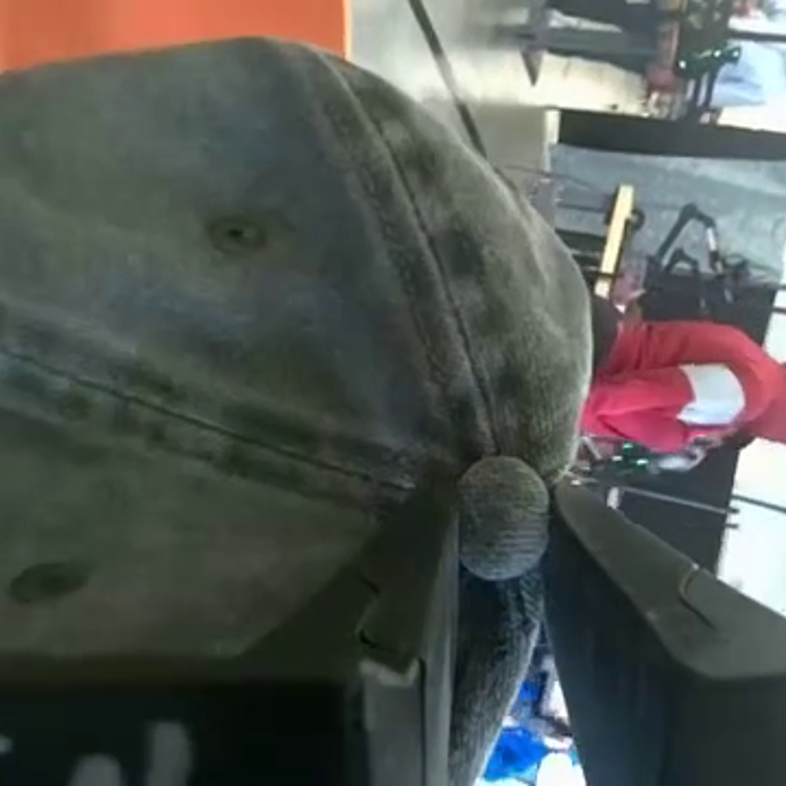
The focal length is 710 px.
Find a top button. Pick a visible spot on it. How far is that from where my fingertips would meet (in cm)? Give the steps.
Where the fingertips would meet: pixel (482, 512), depth: about 10.9 cm
Top button: pixel (503, 507), depth: about 9.7 cm
Forward = object depth - fingertip depth = 9.7 - 10.9 = -1.2 cm
Right of the fingertips: about 0.2 cm
Down from the fingertips: about -0.3 cm
Distance = sqrt(forward^2 + right^2 + down^2) = sqrt((-1.2)^2 + 0.2^2 + (-0.3)^2) = 1.3 cm
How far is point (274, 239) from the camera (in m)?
0.122
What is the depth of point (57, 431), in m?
0.114
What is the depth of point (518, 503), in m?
0.099
